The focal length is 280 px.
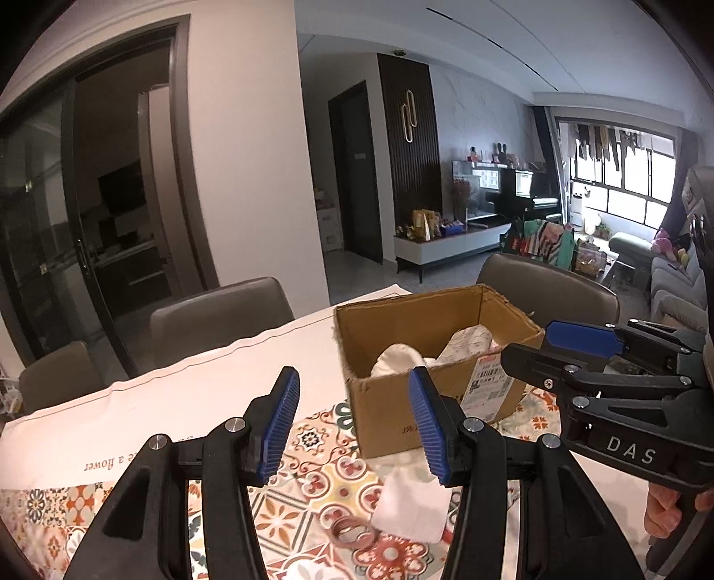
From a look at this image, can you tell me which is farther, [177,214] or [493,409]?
[177,214]

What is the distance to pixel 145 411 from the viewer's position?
0.39 meters

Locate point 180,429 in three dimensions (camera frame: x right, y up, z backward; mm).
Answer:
(-289, -210, -355)

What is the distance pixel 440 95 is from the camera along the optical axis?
7.417 feet

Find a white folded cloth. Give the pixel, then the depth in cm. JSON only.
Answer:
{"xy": [413, 507], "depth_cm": 23.7}

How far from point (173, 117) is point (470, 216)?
2992mm

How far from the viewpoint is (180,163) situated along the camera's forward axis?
963 mm

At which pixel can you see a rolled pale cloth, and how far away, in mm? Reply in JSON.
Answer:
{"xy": [469, 341], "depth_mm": 334}

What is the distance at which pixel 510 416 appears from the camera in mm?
330

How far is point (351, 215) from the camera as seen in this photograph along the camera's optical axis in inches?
132.18

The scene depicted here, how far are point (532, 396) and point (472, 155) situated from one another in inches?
122.90

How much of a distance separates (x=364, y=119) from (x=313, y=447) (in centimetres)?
300.6

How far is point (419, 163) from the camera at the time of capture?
2451mm

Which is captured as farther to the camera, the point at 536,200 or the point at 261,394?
the point at 536,200

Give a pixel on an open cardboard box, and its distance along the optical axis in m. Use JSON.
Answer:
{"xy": [402, 321], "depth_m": 0.383}

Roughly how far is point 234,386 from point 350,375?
31.0 centimetres

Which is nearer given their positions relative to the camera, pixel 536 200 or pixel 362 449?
pixel 362 449

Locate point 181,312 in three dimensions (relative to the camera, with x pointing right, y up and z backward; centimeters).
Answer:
(-40.9, -2.0, -56.1)

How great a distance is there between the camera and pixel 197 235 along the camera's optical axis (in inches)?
45.18

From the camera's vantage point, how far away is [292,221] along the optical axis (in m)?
1.35

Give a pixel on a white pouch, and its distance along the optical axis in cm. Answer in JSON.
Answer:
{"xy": [397, 359], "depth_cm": 31.2}
